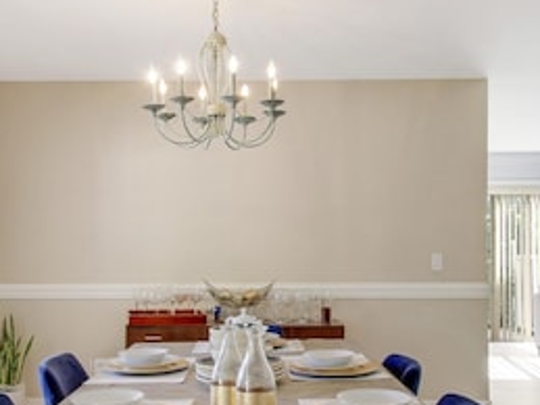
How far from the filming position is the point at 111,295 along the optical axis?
15.3 feet

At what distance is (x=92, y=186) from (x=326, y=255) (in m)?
1.68

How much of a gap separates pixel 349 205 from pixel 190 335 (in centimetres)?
141

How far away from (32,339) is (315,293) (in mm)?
1986

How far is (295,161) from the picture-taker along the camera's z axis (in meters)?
4.78

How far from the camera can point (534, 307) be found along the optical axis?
7.76 meters

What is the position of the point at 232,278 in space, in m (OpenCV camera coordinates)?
(-0.26, 0.53, 4.71)

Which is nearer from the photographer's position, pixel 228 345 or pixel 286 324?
pixel 228 345

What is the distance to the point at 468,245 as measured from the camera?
478cm

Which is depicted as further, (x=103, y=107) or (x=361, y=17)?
(x=103, y=107)

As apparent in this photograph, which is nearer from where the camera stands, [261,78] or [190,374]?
[190,374]

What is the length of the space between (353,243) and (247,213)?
0.76 metres

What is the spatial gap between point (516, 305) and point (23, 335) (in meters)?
6.26

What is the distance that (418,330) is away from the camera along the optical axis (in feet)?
15.6

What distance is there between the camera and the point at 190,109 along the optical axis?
15.7 ft

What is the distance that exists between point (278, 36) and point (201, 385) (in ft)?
7.53

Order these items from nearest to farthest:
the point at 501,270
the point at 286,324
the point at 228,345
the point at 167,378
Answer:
the point at 228,345 → the point at 167,378 → the point at 286,324 → the point at 501,270

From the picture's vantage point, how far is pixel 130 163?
474 centimetres

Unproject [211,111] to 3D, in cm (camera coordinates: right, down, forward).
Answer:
(-26, -39, 308)

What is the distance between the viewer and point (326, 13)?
351cm

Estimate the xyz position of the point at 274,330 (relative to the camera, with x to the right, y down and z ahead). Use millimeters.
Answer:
(21, 774, 4081)

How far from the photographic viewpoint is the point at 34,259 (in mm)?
4682

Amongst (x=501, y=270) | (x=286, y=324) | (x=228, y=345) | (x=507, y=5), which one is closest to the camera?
(x=228, y=345)
